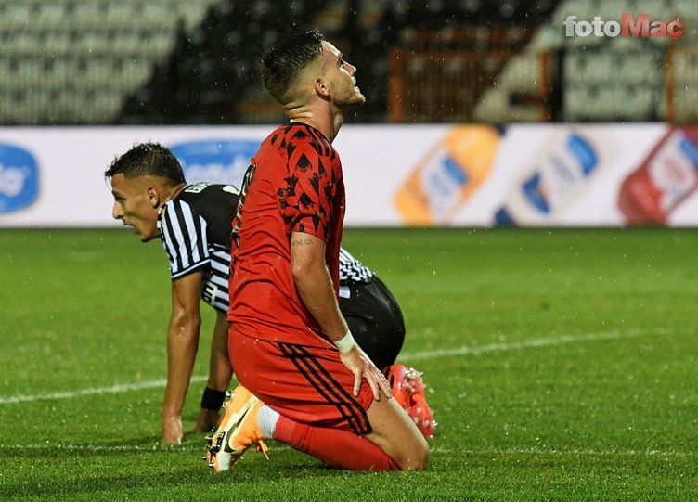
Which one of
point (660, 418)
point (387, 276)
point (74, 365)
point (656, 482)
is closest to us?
point (656, 482)

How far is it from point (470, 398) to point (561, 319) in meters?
7.47

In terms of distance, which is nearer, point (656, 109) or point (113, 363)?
point (113, 363)

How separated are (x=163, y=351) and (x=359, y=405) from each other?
9580mm

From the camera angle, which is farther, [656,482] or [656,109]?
[656,109]

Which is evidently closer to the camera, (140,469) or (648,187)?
(140,469)

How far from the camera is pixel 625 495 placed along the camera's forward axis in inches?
347

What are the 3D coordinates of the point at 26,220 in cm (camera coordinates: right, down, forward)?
(-453, -43, 3953)

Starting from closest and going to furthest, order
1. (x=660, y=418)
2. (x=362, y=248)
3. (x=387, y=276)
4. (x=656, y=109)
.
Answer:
(x=660, y=418) < (x=387, y=276) < (x=362, y=248) < (x=656, y=109)

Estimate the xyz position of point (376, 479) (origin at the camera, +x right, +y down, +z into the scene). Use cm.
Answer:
(9, 76, 938)

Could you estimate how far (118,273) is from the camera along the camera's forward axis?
3053 cm

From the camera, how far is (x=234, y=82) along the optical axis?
146 feet

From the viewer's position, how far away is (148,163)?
12.6 m

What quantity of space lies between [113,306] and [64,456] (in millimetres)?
13356

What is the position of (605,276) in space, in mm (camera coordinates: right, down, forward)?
(2636, 257, 28937)

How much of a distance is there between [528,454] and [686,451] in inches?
27.1

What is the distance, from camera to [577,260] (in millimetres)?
32281

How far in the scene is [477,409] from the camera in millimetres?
14219

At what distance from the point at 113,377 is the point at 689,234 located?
2318cm

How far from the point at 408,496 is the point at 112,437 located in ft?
14.0

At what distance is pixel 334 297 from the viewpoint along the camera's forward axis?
30.2 ft

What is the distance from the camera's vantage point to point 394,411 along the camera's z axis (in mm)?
9750

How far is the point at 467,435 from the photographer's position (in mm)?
12656
